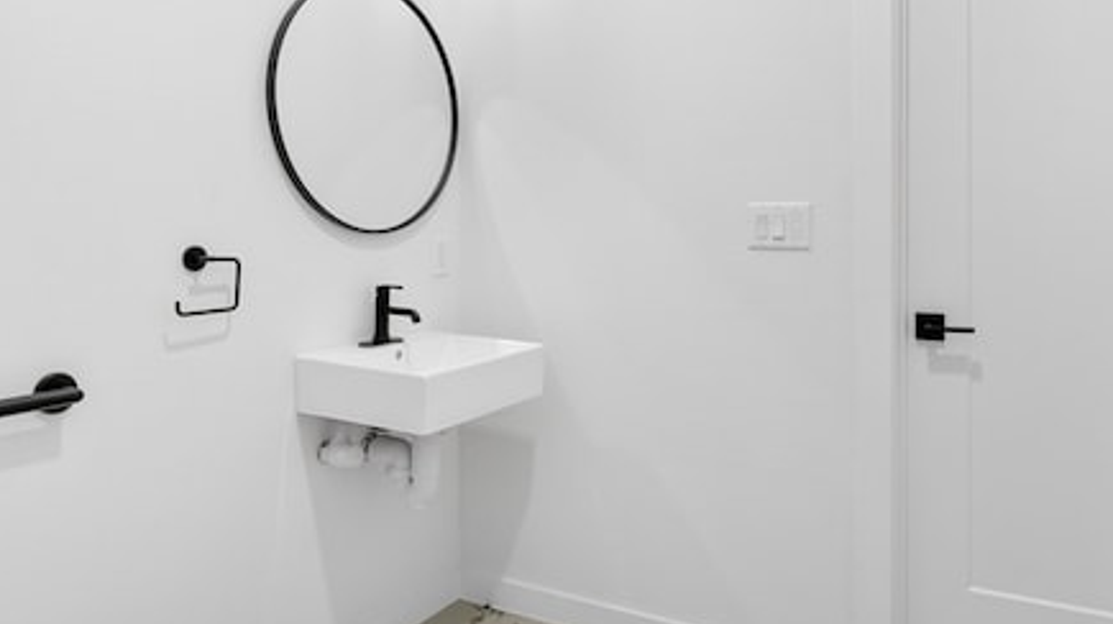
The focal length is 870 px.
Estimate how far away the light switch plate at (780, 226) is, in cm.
201.7
